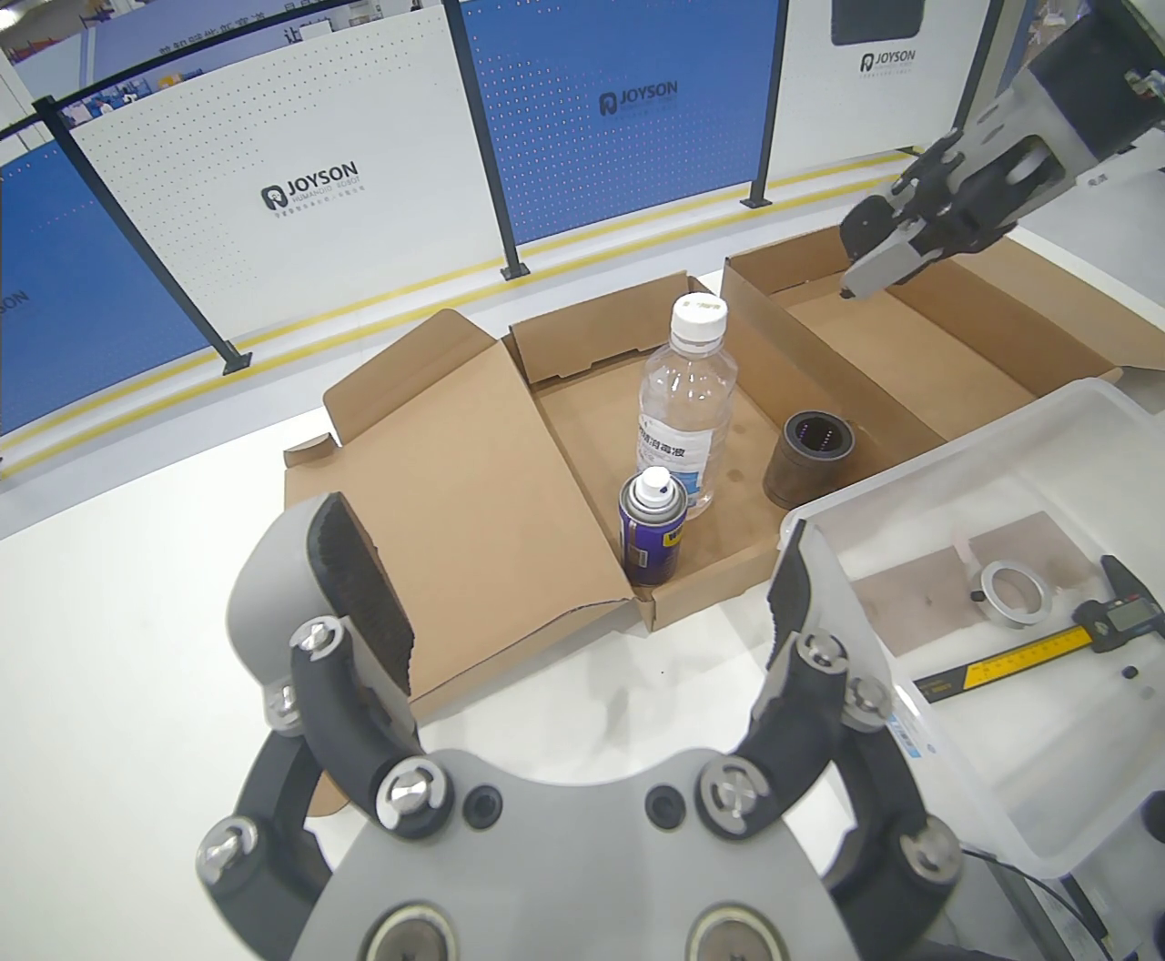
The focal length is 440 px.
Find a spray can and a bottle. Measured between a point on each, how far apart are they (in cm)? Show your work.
Spray can: pixel (653, 501), depth ≈ 26.5 cm
Bottle: pixel (689, 379), depth ≈ 26.3 cm
Gap across the image ≈ 7.8 cm
Depth gap = 26.5 - 26.3 = 0.2 cm
Distance = sqrt(gap across the image^2 + depth gap^2) = sqrt(7.8^2 + 0.2^2) = 7.8 cm
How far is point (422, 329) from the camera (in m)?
0.423
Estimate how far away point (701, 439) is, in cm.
28.6
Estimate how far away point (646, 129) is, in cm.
200.7
